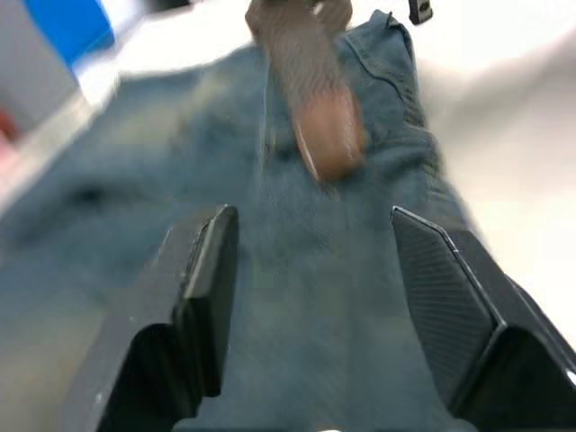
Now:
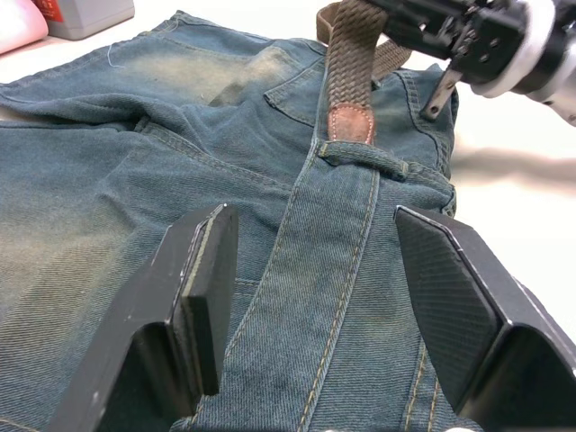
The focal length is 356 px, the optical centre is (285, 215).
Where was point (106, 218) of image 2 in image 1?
[93, 309]
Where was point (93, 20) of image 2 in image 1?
[48, 119]
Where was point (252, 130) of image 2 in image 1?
[211, 161]
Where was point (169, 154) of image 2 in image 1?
[137, 220]
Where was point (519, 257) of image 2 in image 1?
[531, 181]
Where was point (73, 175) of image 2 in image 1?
[57, 278]
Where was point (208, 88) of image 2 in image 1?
[162, 137]
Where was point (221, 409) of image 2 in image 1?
out of view
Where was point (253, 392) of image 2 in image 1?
out of view
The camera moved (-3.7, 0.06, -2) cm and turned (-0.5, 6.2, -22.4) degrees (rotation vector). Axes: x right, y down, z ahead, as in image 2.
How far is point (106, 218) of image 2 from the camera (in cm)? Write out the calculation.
Same point in image 1: (93, 309)
Lens distortion: small
Without the rotation = (93, 309) rotated by (0.5, -6.2, 22.4) degrees = (18, 219)
Parallax in x = 18 - 106 = -88 px
Pixels from centre = 18 - 285 = -267 px
Depth = (focal length * move right - pixels from centre * move ahead) / parallax = (356 * (-3.7) - (-267) * (-2)) / (-88) = (-1317.2 - 534) / (-88) = -1851.2 / (-88) = 21.0 cm
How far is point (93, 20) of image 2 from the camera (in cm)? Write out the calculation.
Same point in image 1: (48, 119)
Lens distortion: small
Without the rotation = (48, 119) rotated by (0.5, -6.2, 22.4) degrees = (50, 11)
Parallax in x = 50 - 93 = -43 px
Pixels from centre = 50 - 285 = -235 px
Depth = (focal length * move right - pixels from centre * move ahead) / parallax = (356 * (-3.7) - (-235) * (-2)) / (-43) = (-1317.2 - 470) / (-43) = -1787.2 / (-43) = 41.6 cm
